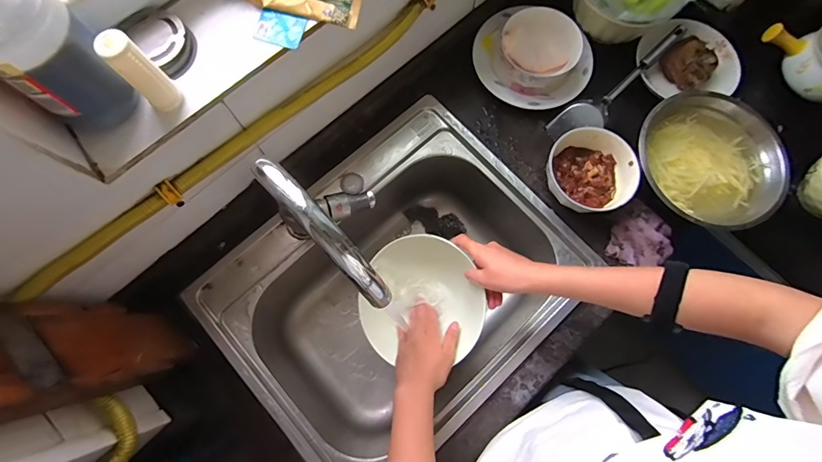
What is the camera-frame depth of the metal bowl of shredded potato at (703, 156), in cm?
65.2
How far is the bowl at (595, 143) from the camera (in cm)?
65.1
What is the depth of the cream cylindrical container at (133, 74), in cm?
39.2
